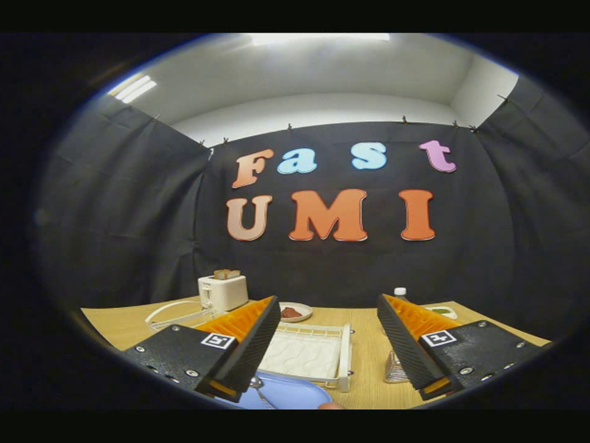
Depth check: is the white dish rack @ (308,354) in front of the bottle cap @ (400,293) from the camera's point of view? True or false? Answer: true
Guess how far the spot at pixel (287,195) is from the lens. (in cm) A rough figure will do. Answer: I'd estimate 96 cm.
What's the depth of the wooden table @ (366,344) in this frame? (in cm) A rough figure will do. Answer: The depth is 42 cm.
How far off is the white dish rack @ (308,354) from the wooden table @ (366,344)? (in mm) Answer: Looks like 173 mm.
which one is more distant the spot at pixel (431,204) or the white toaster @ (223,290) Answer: That would be the spot at pixel (431,204).
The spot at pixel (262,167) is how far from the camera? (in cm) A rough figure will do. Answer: It's about 105 cm away.
